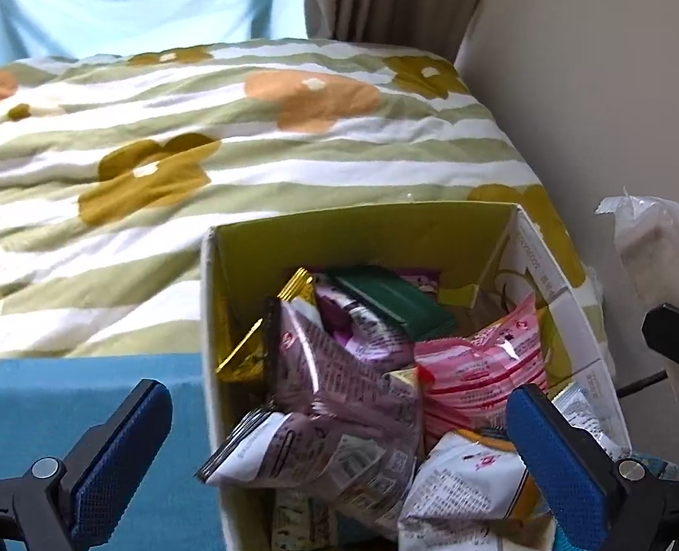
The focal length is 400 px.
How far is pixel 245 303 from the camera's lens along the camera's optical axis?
11.25 inches

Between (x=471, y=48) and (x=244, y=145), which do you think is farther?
(x=471, y=48)

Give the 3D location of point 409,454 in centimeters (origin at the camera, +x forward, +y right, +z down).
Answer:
(16.8, 3.2, 8.2)

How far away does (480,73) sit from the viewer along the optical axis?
1.054 meters

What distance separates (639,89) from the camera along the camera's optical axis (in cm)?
54.6

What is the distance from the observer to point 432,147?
0.770m

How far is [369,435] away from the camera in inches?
6.22

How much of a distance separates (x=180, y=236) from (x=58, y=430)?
35.1cm

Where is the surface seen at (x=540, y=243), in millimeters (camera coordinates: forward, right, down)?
(269, 149, -23)

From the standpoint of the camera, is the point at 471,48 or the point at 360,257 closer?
the point at 360,257

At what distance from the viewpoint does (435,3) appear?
3.337 feet

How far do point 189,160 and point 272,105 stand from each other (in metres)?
0.209

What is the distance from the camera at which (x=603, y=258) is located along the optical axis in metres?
0.726

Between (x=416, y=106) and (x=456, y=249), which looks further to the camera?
(x=416, y=106)

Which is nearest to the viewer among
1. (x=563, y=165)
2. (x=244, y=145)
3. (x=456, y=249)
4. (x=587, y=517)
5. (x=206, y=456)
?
(x=587, y=517)

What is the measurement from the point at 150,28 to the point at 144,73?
36.7cm

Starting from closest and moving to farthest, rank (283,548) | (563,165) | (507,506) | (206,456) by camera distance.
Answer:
1. (507,506)
2. (283,548)
3. (206,456)
4. (563,165)

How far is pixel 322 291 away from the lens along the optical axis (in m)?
0.260

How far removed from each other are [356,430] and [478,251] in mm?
215

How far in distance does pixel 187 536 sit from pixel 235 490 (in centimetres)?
13.2

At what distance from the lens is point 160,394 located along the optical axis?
0.333ft

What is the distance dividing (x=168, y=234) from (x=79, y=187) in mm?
260

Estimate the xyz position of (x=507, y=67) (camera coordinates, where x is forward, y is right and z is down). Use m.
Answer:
(0.931, 0.470, -0.582)
